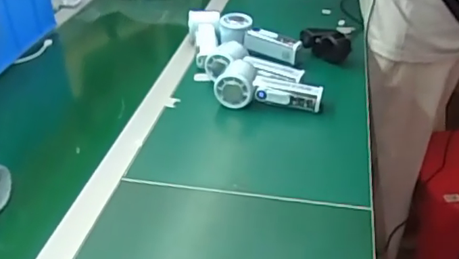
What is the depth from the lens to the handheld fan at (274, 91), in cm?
78.7
